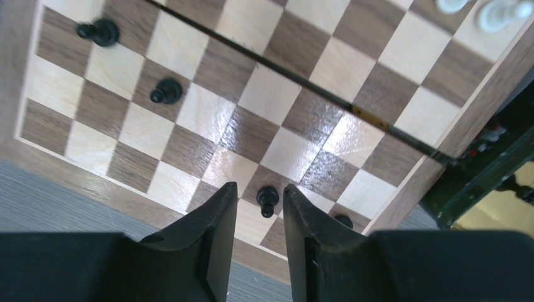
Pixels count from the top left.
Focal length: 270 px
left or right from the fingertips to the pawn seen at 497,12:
Right
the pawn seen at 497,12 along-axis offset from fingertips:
6.4 centimeters
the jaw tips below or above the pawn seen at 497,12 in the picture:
Below
